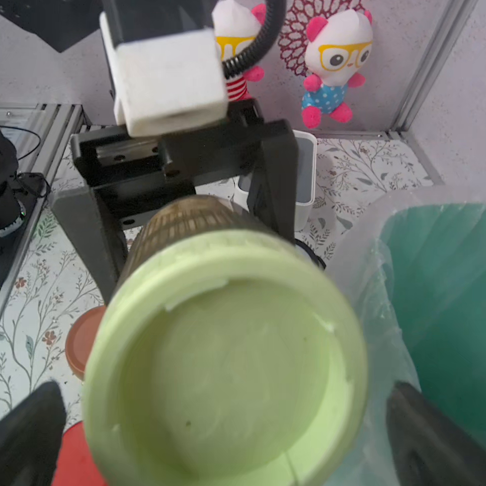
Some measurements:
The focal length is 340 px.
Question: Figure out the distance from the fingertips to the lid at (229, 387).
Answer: It's 14 mm.

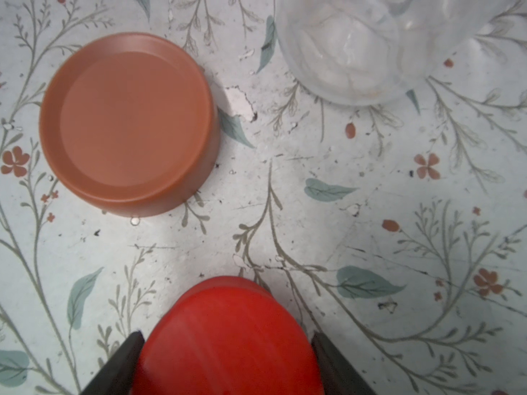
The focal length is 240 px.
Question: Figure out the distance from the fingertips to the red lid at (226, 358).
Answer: It's 17 mm.

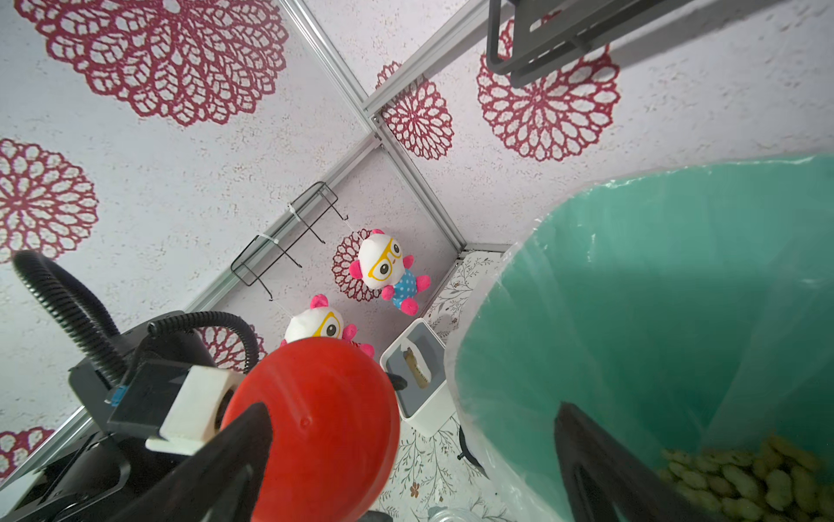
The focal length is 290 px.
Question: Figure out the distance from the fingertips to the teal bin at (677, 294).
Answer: It's 262 mm.

